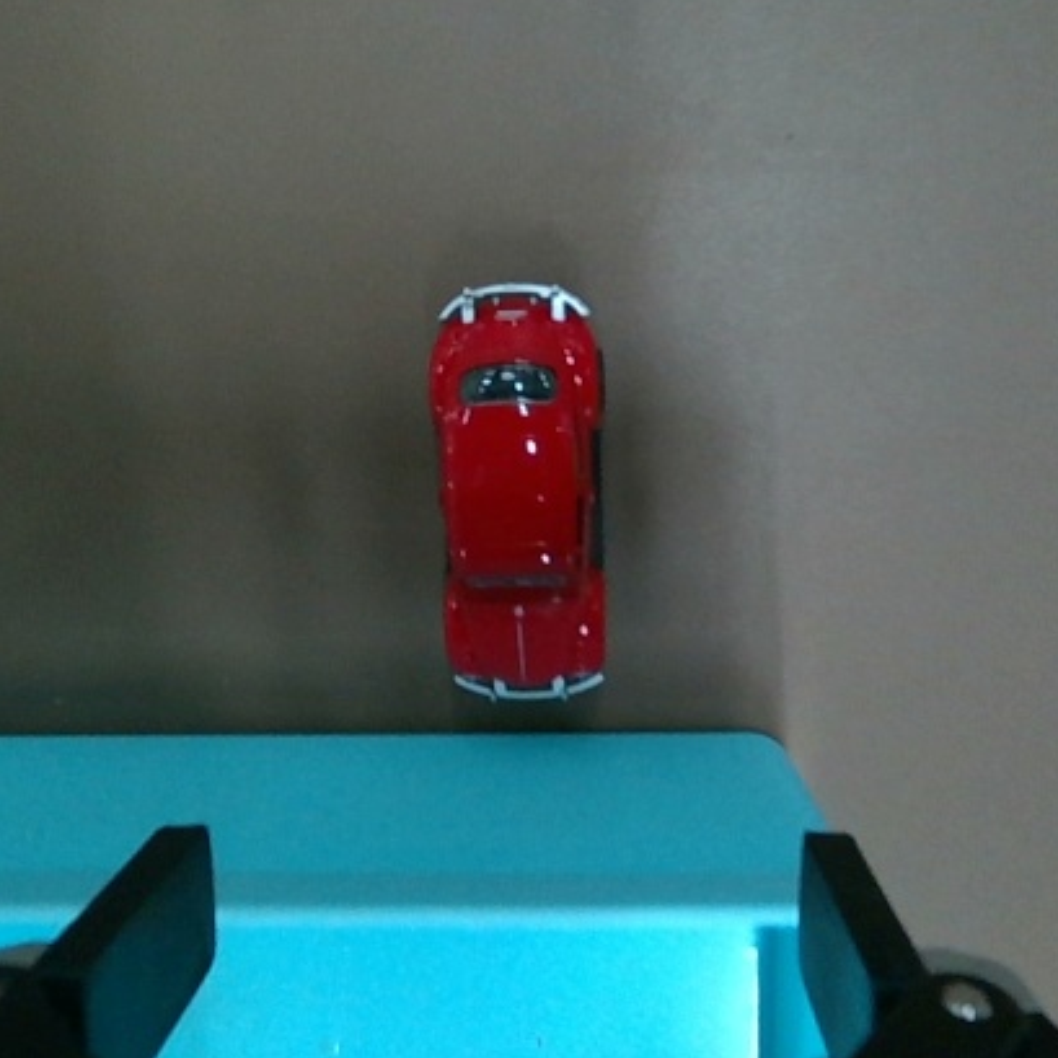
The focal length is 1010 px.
need width of the toy seen at (516, 373)
[centimetres] 4.2 centimetres
Please, the length of the toy seen at (516, 373) in centimetres? 11.3 centimetres
